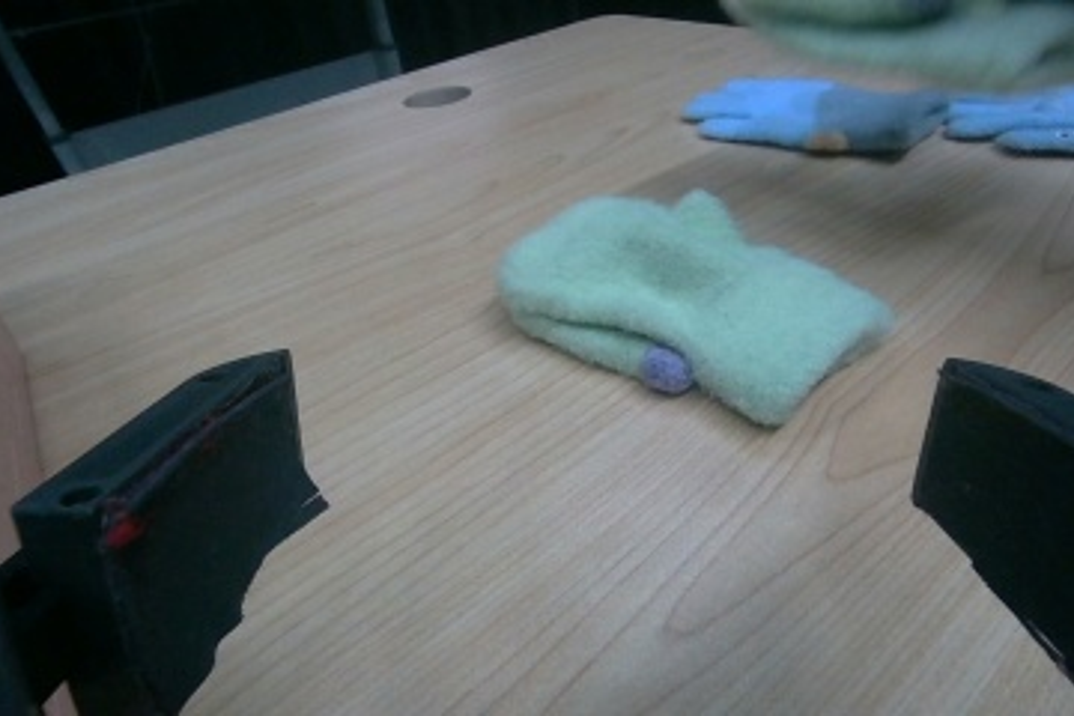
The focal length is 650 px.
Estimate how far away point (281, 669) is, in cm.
13.4
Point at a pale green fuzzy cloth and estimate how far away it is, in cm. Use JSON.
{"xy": [633, 275], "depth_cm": 20.4}
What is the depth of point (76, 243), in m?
0.326
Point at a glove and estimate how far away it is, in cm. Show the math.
Location: (815, 114)
Edges: (688, 104), (934, 126)
Size in the image = √((934 - 688)² + (126 - 104)²) = 247 px
True size ≈ 12.5 cm
Distance = focal length × true size / size in the image = 650 × 12.5 / 247 = 32.9 cm
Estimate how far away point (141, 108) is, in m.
1.089
